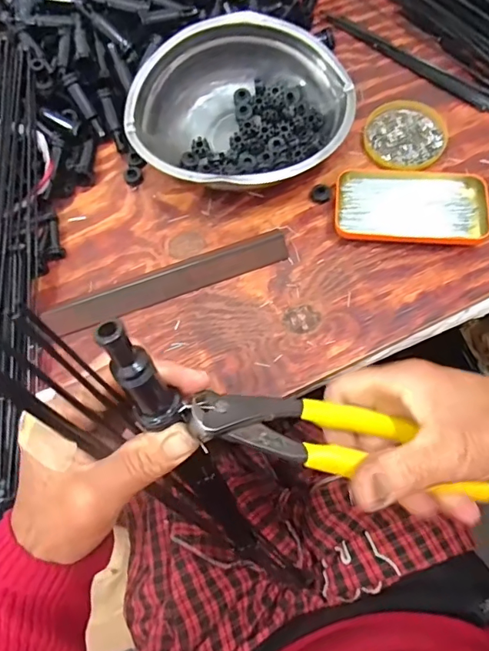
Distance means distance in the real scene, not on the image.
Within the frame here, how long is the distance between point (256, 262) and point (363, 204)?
0.420 feet

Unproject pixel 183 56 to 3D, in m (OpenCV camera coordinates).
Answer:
(-0.063, -0.276, 0.492)

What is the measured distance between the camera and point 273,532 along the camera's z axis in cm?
54.3

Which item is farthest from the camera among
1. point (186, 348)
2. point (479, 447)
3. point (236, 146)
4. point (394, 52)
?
point (394, 52)

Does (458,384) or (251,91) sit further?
(251,91)

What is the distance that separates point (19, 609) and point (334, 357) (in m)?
0.30

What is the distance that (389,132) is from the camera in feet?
1.70

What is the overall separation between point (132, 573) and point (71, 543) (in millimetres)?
425

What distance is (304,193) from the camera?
1.634 ft

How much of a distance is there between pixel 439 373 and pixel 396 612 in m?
0.33

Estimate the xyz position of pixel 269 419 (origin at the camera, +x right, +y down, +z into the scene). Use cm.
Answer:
(1.3, 4.9, 24.8)

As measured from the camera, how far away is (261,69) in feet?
1.74

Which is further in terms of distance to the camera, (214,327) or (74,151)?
(74,151)

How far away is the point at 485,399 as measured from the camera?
0.792ft

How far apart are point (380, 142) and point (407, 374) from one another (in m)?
0.34

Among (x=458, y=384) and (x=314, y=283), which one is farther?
(x=314, y=283)

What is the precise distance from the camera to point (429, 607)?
1.555 ft

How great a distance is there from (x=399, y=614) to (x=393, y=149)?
18.28 inches

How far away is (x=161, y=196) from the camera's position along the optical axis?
51.0 cm

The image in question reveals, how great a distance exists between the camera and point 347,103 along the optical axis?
478mm

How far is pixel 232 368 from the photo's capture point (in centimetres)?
43.6

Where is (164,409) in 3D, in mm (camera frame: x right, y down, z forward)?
(-39, 41, 235)

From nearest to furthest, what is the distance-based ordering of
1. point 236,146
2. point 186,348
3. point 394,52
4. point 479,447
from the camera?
point 479,447 < point 186,348 < point 236,146 < point 394,52
